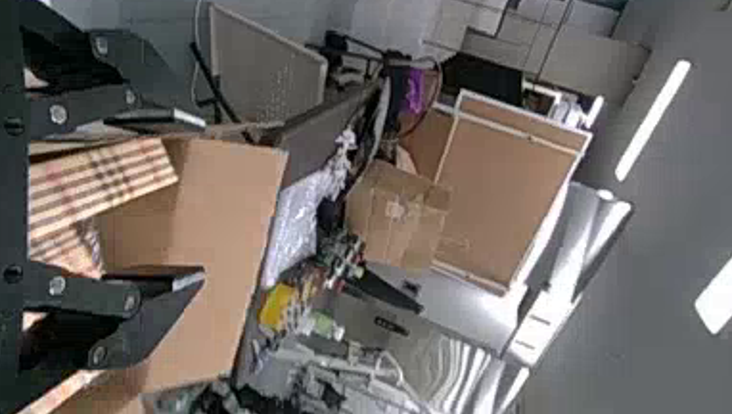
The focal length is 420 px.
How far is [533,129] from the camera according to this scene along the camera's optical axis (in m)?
2.654

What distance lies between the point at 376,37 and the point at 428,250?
2.068 m

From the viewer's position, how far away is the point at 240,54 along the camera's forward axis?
1.504 meters

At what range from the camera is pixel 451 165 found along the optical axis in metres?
2.913

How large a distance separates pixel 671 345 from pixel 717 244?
2.236ft

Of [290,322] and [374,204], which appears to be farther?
[374,204]

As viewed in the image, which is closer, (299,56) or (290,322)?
(290,322)

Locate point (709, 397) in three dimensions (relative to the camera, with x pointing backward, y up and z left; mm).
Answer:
(-2068, -973, -1752)

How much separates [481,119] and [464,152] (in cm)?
25.2

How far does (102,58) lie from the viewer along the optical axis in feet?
0.424

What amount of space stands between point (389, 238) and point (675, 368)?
7.128ft

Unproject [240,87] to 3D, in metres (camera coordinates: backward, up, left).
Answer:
(-1.567, 0.454, 0.473)

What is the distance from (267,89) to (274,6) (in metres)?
0.783

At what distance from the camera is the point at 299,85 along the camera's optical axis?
135.2cm

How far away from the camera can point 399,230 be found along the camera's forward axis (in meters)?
1.420

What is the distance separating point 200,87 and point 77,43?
1.764 metres

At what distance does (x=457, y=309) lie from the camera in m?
4.816

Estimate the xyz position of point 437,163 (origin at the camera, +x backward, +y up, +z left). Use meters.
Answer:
(-2.930, 0.307, -0.511)

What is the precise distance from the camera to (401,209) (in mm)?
1366

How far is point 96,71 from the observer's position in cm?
13.4
